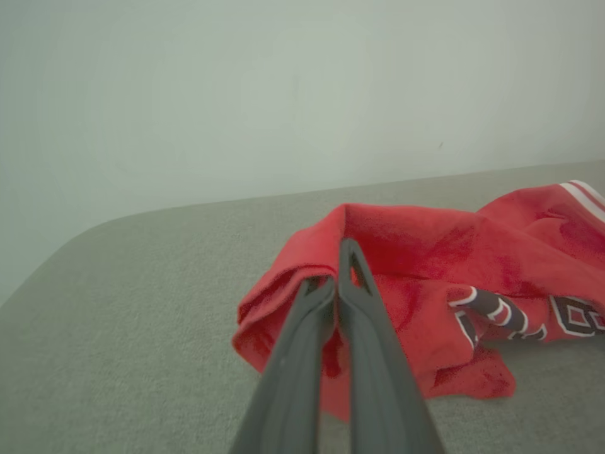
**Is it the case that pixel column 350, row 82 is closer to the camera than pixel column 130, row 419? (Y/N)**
N

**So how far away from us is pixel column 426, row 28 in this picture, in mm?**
about 482 mm

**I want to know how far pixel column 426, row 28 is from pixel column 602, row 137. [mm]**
about 470 mm

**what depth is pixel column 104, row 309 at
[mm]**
about 275 mm

